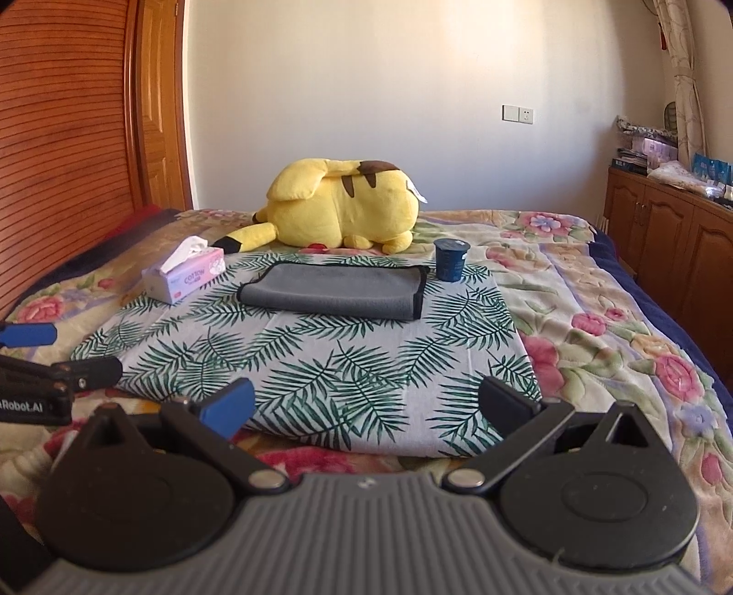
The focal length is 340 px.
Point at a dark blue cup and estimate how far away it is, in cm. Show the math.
Location: (451, 251)
Edges: (451, 238), (451, 282)
Size in pixels = 282 - 238 = 44 px
True size ≈ 7.8 cm
Distance from the camera = focal length · true size / size in pixels = 340 · 7.8 / 44 = 60.3 cm
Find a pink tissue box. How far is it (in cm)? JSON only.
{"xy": [172, 286], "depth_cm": 49.9}
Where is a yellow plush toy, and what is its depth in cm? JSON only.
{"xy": [329, 203], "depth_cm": 75.5}
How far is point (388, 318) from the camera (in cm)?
47.1
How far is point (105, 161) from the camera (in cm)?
70.1
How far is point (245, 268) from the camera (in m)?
0.63
